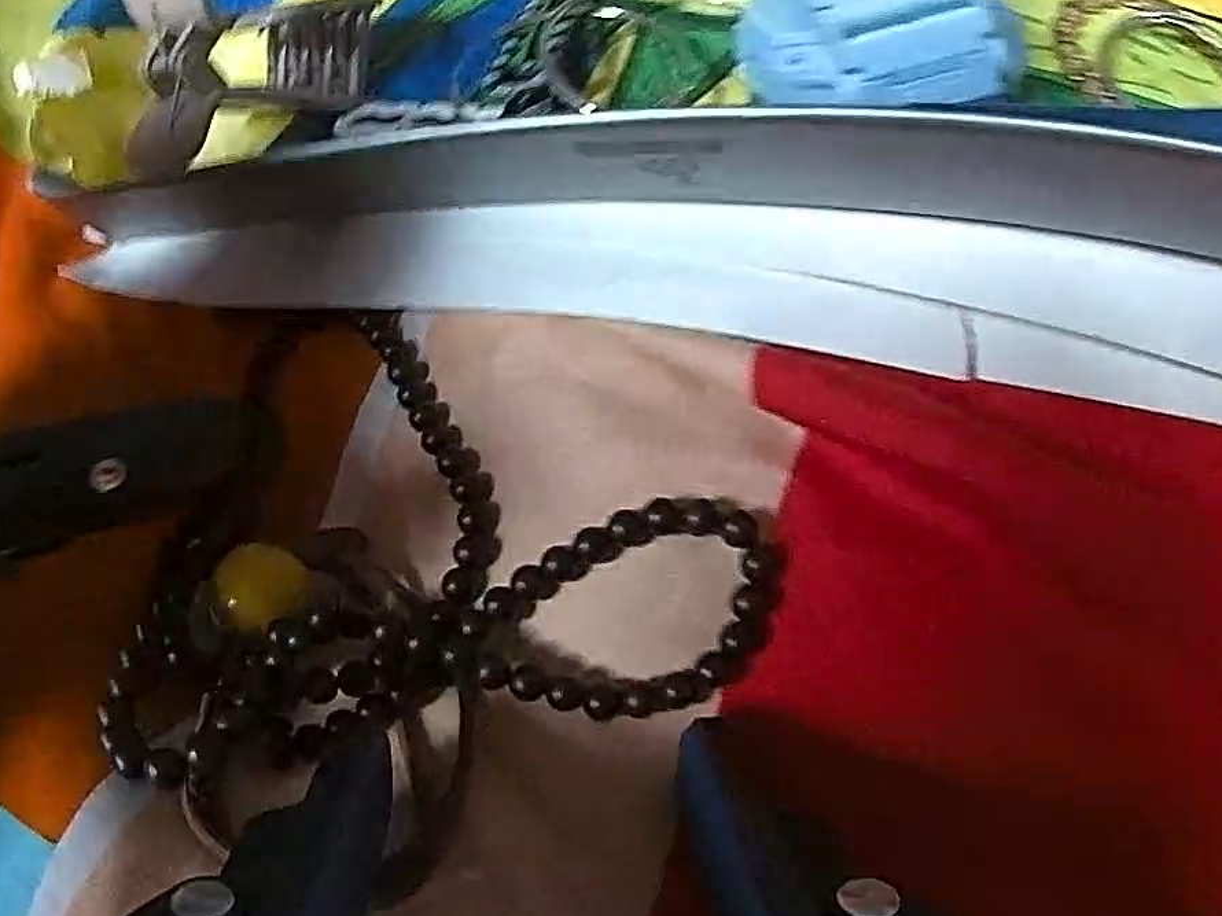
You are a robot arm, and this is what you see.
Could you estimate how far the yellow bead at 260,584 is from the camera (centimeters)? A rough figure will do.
13 centimeters
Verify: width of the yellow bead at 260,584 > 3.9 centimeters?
no
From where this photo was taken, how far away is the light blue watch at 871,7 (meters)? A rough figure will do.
0.09 meters
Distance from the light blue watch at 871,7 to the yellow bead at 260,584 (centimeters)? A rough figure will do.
12 centimeters
